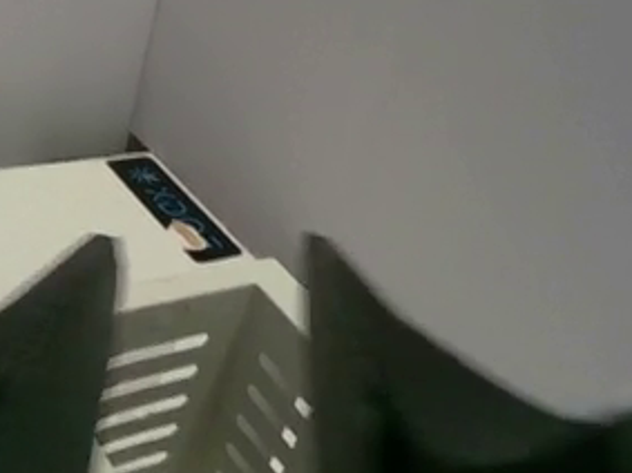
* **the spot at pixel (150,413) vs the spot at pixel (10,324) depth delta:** 17 cm.
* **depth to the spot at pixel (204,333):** 26 cm.
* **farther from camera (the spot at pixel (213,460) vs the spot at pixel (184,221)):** The spot at pixel (184,221).
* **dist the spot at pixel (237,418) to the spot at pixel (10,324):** 18 cm.
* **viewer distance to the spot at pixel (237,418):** 28 cm.
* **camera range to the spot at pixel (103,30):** 56 cm.
